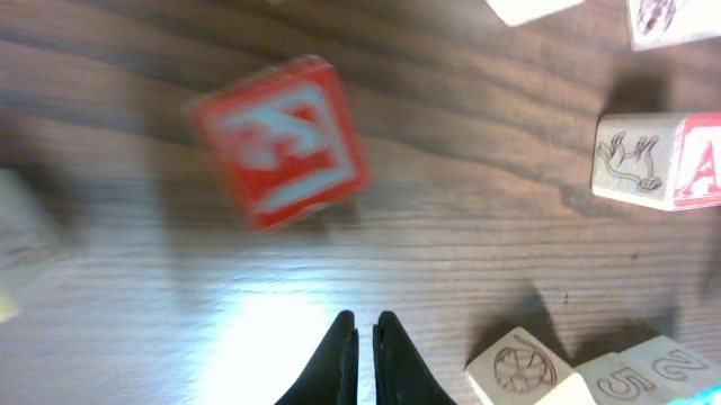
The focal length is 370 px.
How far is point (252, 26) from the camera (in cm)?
9.9
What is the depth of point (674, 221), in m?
0.162
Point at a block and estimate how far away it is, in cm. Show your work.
Pixel: (519, 375)
Edges: (468, 366), (569, 366)
Apparent size = 569 - 468 = 101 px
Actual size ≈ 3.6 cm
Depth = focal length × actual size / apparent size = 370 × 3.6 / 101 = 13.2 cm
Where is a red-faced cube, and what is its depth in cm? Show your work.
Pixel: (274, 124)
Edges: (223, 171), (349, 116)
Apparent size = √((349 - 223)² + (171 - 116)²) = 137 px
Actual size ≈ 3.0 cm
Depth = focal length × actual size / apparent size = 370 × 3.0 / 137 = 8.1 cm
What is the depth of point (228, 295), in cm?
11.4
